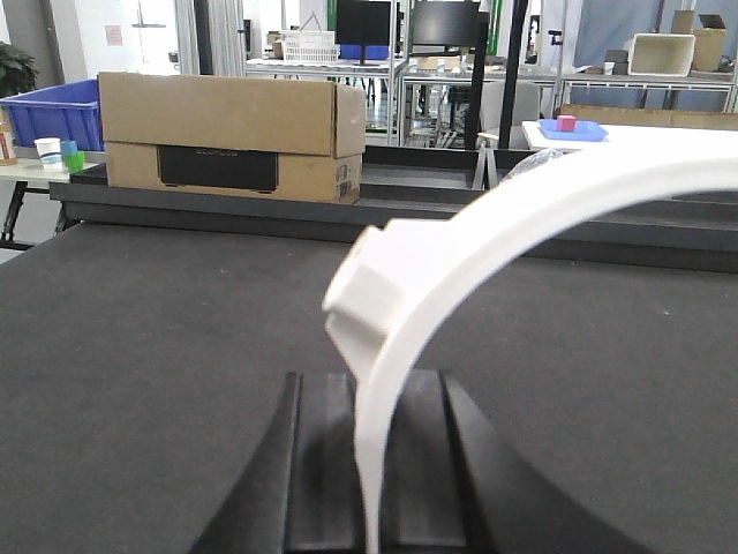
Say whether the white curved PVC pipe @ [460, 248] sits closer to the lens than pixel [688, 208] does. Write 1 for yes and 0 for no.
1
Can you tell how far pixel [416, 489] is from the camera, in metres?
0.081m
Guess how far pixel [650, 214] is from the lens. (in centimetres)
115.2cm
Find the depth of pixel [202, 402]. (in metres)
0.622m
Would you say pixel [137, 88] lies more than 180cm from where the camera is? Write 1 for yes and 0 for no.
0
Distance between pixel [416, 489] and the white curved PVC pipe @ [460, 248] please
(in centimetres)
3.5cm
